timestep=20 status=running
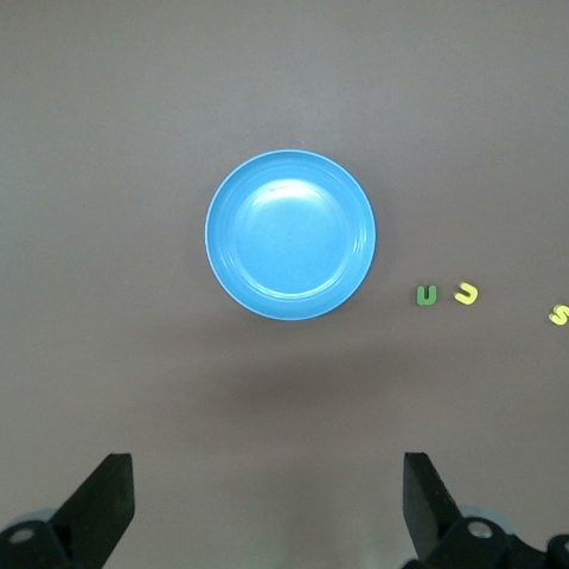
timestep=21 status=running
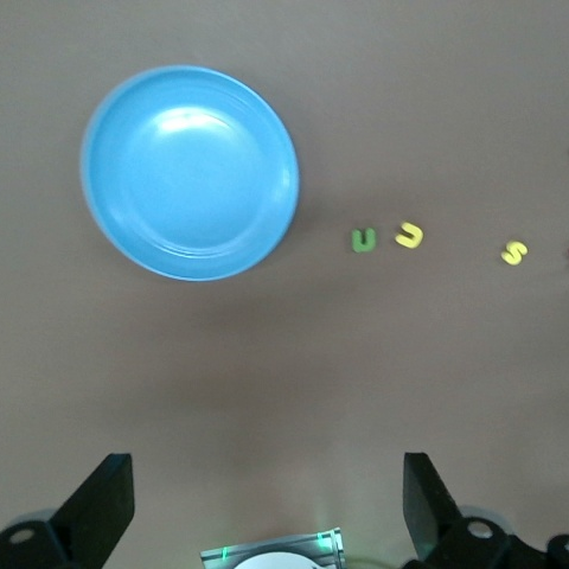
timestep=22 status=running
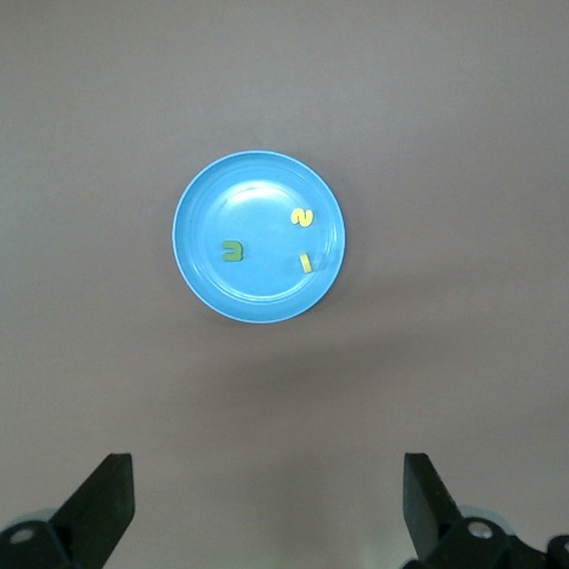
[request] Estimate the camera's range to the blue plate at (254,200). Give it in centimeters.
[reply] The blue plate at (254,200) sits about 53.5 centimeters away.
